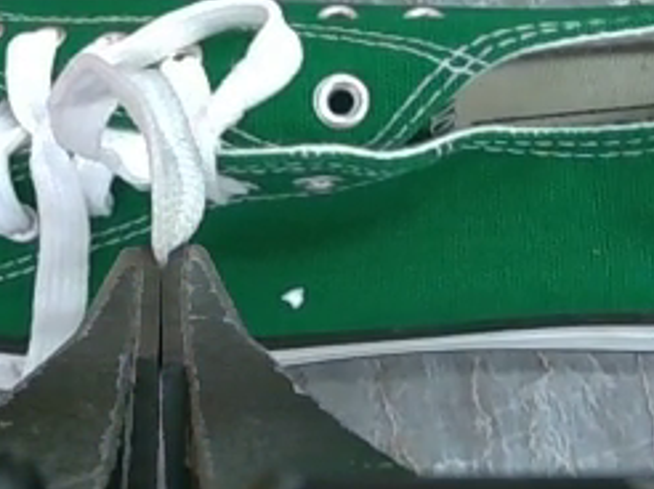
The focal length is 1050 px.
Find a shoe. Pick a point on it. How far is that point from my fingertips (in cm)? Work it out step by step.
Where the fingertips would meet: pixel (166, 272), depth ~ 14.9 cm
Shoe: pixel (588, 205), depth ~ 18.7 cm
Forward = object depth - fingertip depth = 18.7 - 14.9 = 3.8 cm
Right of the fingertips ~ 7.6 cm
Down from the fingertips ~ -0.7 cm
Distance = sqrt(forward**2 + right**2 + down**2) = sqrt(3.8**2 + 7.6**2 + (-0.7)**2) = 8.5 cm
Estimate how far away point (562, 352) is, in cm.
22.1
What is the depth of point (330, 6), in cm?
20.0
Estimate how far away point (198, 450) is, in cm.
8.1
